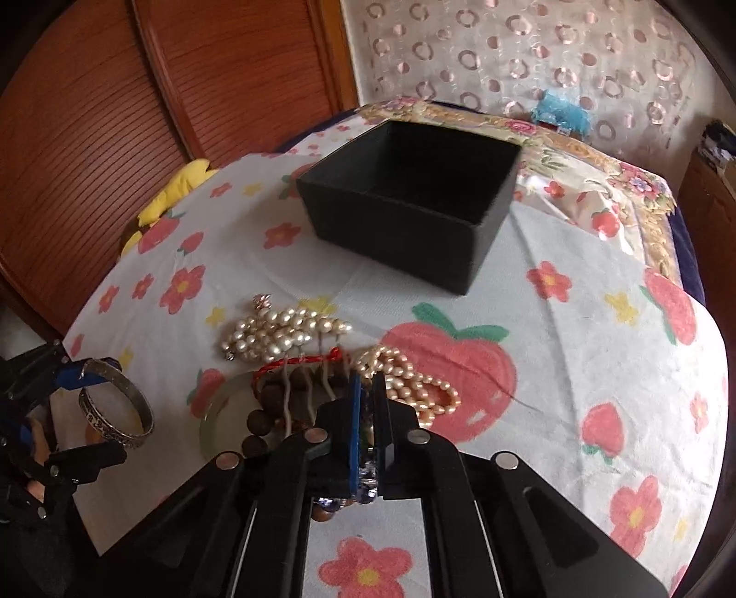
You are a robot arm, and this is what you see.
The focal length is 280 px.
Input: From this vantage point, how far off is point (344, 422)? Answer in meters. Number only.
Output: 0.087
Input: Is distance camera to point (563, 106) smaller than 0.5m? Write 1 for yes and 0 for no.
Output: 0
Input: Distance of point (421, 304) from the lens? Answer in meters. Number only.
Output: 0.171
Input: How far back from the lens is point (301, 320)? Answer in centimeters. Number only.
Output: 16.9
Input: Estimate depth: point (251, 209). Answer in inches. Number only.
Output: 10.6
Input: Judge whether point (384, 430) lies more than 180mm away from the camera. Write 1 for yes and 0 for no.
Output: 0
